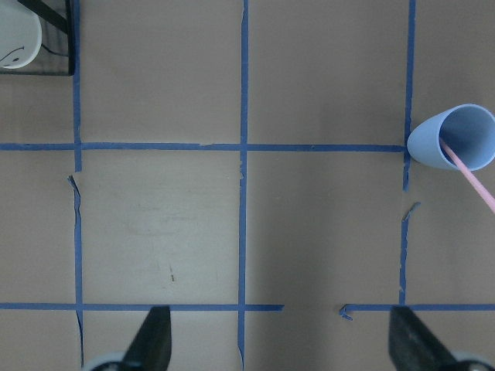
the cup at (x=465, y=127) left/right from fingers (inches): 10.5 right
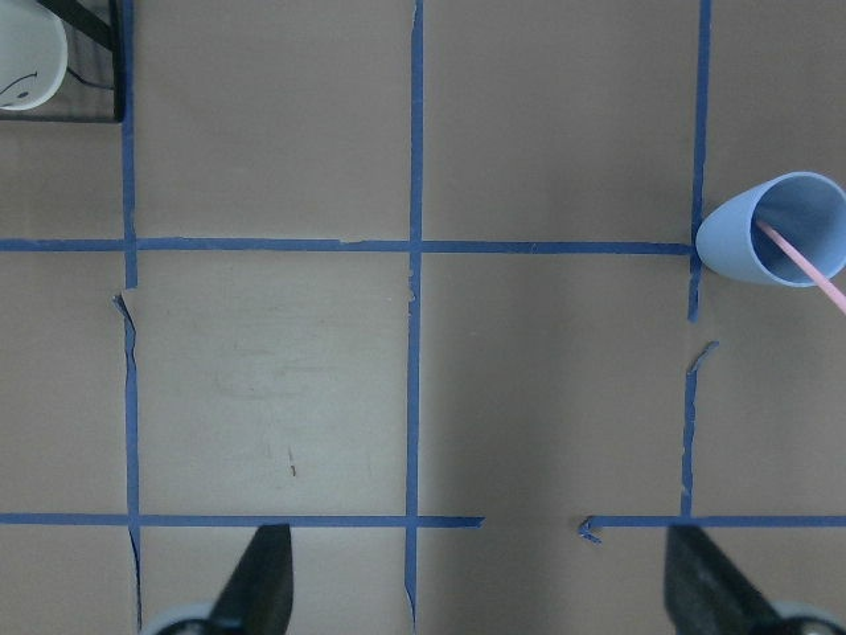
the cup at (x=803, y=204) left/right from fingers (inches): 10.4 right
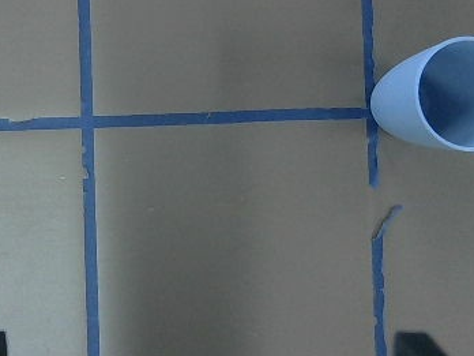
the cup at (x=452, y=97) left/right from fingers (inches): 9.1 right
